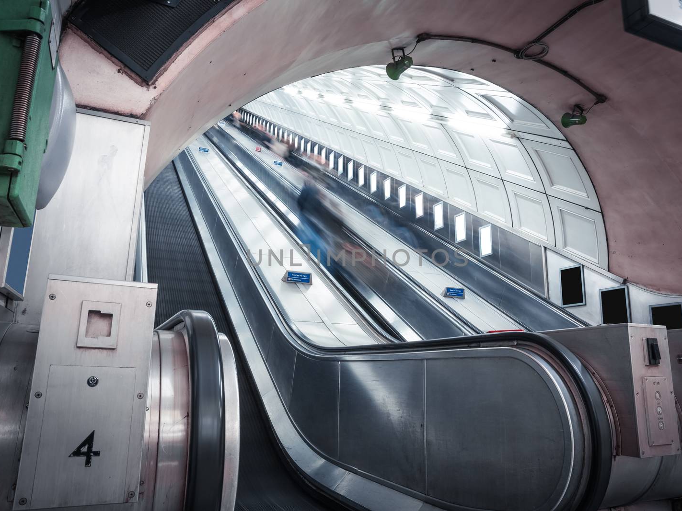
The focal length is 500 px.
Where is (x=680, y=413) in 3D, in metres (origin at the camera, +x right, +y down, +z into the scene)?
(2.13, 0.99, 3.04)

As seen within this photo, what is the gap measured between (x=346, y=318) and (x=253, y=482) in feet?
9.49

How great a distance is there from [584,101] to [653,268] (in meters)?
2.66

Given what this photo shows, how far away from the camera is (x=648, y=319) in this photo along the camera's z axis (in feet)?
23.5

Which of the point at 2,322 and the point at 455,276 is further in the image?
the point at 455,276

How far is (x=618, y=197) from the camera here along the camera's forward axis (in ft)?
23.7

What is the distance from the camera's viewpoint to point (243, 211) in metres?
10.7

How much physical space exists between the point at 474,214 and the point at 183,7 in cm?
916

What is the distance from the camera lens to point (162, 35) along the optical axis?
305 centimetres

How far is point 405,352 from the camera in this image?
12.5 feet

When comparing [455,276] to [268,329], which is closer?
[268,329]

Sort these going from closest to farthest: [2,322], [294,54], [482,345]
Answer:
[2,322] < [482,345] < [294,54]

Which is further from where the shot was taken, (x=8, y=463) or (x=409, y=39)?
(x=409, y=39)

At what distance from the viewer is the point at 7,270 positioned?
2596mm

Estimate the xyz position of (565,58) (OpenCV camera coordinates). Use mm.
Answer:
(2628, -2300, 5713)

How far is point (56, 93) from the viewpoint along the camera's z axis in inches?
82.2

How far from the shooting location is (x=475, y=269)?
422 inches

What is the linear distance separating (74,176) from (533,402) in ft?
9.97

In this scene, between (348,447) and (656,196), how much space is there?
537 centimetres

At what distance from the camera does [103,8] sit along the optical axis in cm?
290

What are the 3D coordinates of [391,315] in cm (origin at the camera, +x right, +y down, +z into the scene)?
(88, 105, 856)

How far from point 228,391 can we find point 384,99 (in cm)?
1229

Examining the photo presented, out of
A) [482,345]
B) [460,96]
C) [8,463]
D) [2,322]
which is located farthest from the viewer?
[460,96]
